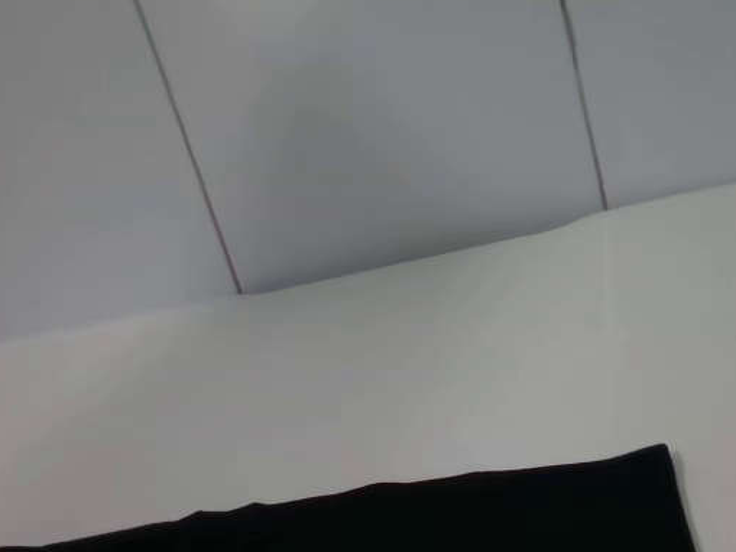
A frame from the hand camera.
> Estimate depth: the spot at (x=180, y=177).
93.4 cm or so.
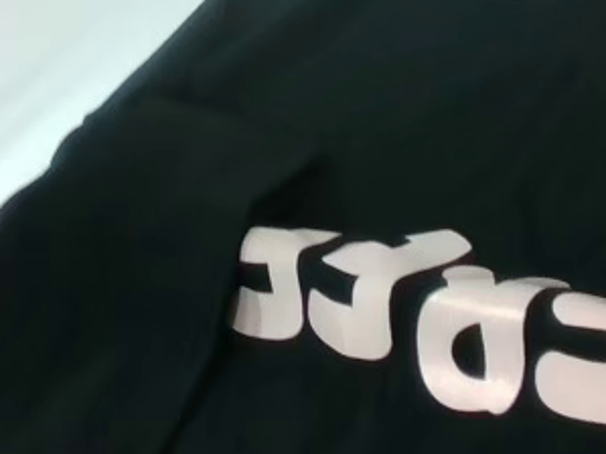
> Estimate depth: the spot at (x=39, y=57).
64.8 cm or so.
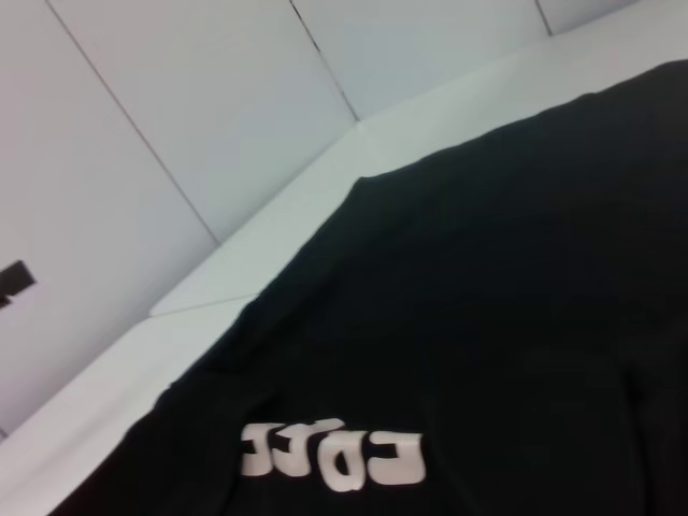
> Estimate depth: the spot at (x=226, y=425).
43.8 cm or so.
